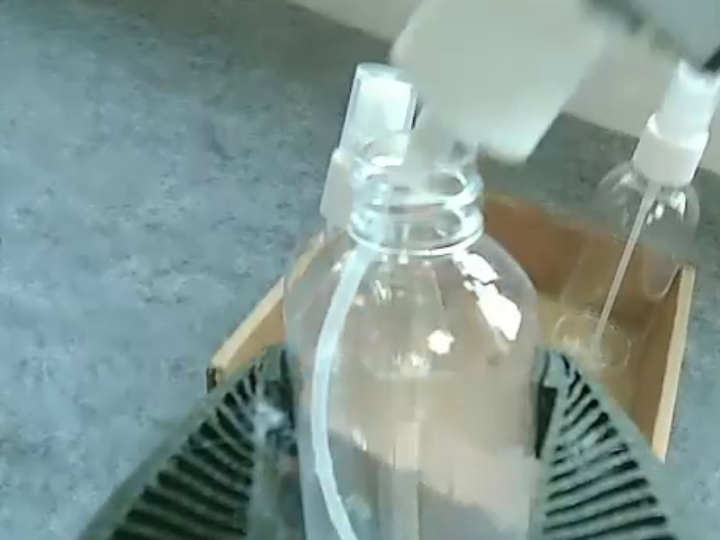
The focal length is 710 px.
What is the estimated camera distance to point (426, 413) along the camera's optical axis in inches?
4.43

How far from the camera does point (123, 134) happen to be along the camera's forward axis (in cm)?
41.1

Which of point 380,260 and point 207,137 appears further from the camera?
point 207,137

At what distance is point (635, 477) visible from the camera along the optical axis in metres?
0.091

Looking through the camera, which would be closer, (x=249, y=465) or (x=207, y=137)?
(x=249, y=465)

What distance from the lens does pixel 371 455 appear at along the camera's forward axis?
116 millimetres

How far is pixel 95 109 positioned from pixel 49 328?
0.554 ft

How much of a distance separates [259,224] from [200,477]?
27.5 cm

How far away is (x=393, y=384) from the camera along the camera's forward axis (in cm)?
11.2

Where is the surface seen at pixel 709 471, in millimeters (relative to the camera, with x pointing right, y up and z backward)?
(142, -82, -282)

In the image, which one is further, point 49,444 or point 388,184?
point 49,444

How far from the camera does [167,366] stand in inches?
11.79

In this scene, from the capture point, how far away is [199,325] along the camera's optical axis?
0.316 m

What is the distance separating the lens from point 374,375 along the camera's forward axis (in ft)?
0.369

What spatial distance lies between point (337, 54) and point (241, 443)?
441 mm

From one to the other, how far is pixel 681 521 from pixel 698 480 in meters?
0.224

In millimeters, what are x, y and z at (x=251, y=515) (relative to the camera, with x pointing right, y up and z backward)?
(-14, -32, -97)
